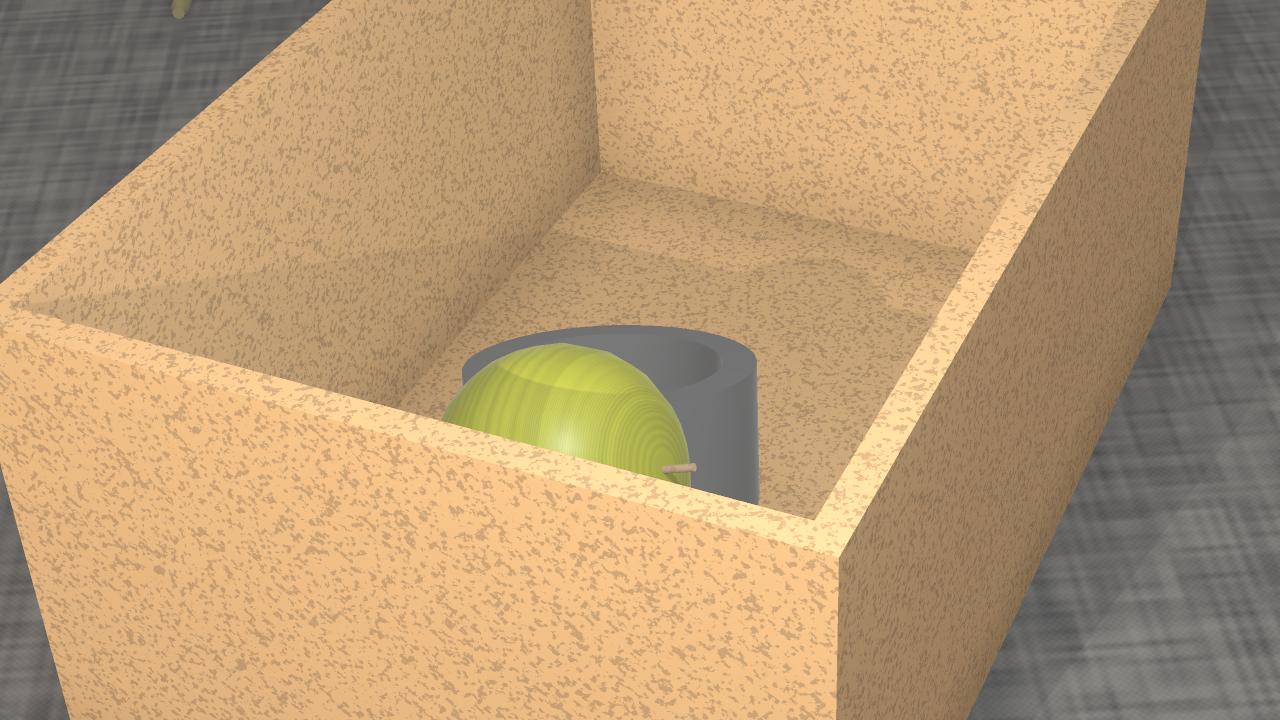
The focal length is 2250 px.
the spot at pixel (x=130, y=479) camera range	63 centimetres
the spot at pixel (x=966, y=672) distance from lens	70 centimetres
further back: the spot at pixel (x=843, y=28) or the spot at pixel (x=281, y=546)	The spot at pixel (x=843, y=28)
distance between the spot at pixel (x=874, y=77) and the spot at pixel (x=281, y=546)	37 centimetres
depth to the spot at pixel (x=838, y=14)	89 centimetres
estimated depth of the spot at pixel (x=874, y=77)	90 centimetres
distance from camera to the spot at pixel (x=26, y=603)	78 centimetres
